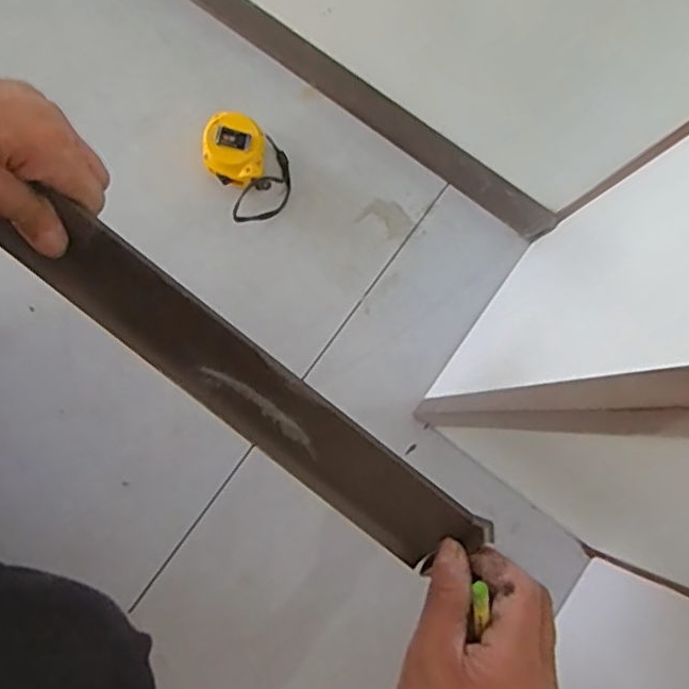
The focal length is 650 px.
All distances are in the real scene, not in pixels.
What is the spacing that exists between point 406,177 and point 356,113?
85 millimetres

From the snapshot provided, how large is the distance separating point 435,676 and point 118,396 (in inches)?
15.64

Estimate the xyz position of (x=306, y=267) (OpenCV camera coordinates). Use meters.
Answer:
(-0.038, -0.077, 0.647)

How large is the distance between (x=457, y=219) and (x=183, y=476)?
37.0 centimetres

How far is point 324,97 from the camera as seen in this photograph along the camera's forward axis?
26.50 inches

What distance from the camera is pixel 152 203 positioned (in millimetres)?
624

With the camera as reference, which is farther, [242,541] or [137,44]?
[137,44]

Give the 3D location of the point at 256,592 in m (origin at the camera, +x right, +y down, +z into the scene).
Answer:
(-0.079, 0.220, 0.593)

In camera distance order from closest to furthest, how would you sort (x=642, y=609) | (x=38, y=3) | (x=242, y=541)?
1. (x=642, y=609)
2. (x=242, y=541)
3. (x=38, y=3)

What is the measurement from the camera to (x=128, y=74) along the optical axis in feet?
2.141

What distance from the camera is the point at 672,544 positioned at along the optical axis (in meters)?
0.533

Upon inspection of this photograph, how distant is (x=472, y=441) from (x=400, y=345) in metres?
0.113

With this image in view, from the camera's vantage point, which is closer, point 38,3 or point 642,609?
point 642,609

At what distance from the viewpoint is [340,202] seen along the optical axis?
2.154 feet

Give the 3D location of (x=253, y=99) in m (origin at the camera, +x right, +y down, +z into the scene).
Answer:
(-0.094, -0.255, 0.658)

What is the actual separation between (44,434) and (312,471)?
33.1 cm

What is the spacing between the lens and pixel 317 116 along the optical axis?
0.669 meters

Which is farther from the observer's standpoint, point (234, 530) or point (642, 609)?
point (234, 530)

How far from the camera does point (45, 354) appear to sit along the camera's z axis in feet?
2.005

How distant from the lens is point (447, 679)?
338 mm

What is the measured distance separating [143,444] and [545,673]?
15.89 inches

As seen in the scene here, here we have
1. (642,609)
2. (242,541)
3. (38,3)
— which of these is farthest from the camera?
(38,3)

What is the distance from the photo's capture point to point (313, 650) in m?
0.605
